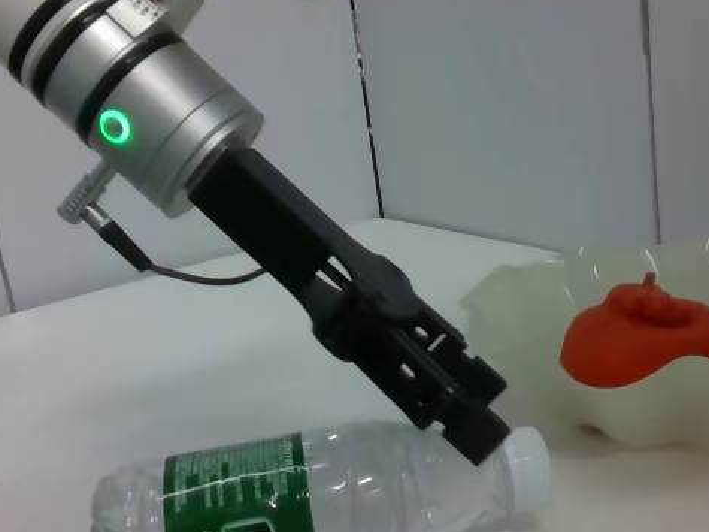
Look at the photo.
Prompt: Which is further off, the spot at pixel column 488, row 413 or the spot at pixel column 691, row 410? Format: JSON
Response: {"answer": "spot at pixel column 691, row 410"}

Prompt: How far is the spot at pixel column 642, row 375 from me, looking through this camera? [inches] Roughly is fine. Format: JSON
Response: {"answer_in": 17}

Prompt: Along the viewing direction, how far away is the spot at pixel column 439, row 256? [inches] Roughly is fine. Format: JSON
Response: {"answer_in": 33}

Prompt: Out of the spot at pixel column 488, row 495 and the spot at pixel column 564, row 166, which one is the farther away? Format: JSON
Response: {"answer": "spot at pixel column 564, row 166"}

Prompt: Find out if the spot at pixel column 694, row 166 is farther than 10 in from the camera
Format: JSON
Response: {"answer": true}

